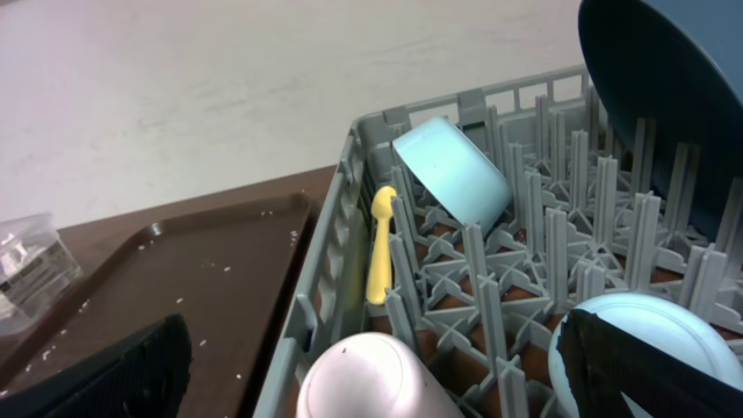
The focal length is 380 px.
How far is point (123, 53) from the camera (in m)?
0.555
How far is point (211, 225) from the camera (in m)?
0.553
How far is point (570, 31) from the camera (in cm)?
51.0
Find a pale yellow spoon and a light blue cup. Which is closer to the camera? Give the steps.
Pale yellow spoon: at (380, 268), depth ≈ 33.6 cm
Light blue cup: at (447, 163), depth ≈ 30.2 cm
Compare the depths: 30.2 < 33.6
Answer: light blue cup
